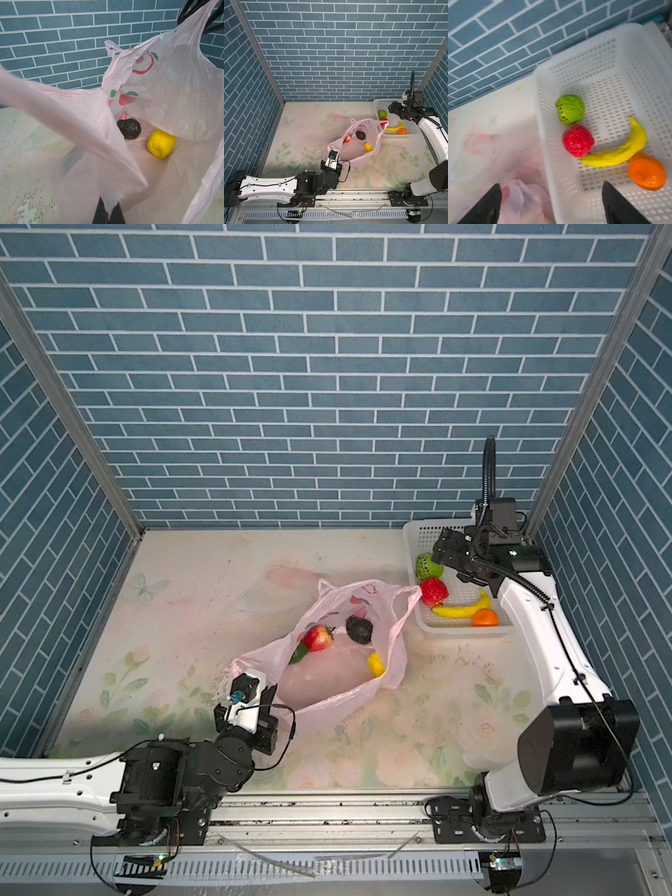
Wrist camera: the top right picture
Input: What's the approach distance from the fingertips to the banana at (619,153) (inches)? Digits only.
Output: 6.0
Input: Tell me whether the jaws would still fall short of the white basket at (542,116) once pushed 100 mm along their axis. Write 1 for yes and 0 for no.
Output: 1
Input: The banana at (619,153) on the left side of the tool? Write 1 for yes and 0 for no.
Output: 0
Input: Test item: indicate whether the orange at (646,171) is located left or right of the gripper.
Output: right
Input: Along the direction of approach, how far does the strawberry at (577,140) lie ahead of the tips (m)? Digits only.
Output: 0.167
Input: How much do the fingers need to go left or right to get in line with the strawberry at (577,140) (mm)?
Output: right by 65
